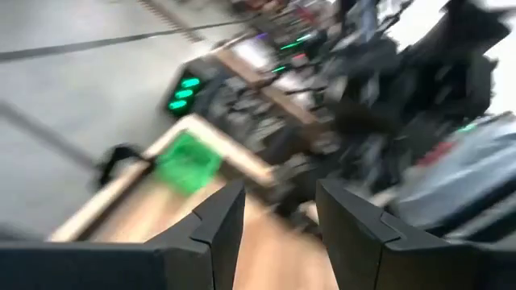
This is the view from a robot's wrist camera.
The green basket — how wide is it in reality?
A) 0.20 m B) 0.13 m C) 0.09 m
=> B
